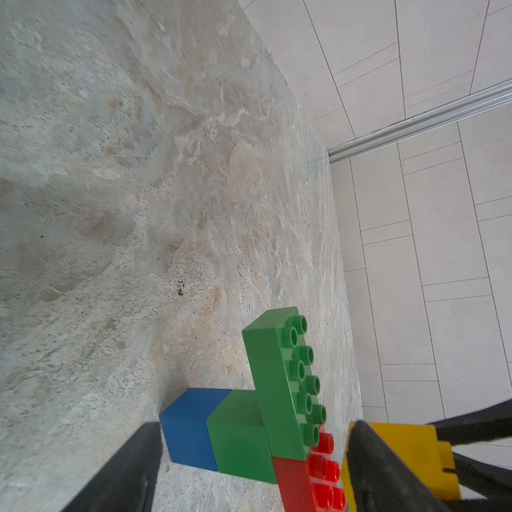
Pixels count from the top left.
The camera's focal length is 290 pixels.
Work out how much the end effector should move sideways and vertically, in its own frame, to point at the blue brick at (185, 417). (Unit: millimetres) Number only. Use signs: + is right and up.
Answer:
(-40, -59)
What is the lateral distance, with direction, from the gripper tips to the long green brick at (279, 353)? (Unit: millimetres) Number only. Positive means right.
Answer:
+11
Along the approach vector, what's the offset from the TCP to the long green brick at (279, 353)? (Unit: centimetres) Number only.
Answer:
3.6
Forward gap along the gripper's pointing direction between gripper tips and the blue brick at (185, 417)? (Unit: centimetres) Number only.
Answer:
5.0
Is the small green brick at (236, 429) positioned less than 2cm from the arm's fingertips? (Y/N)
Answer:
N
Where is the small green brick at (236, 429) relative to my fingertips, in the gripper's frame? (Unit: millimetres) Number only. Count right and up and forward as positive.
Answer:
(-9, -48, +35)
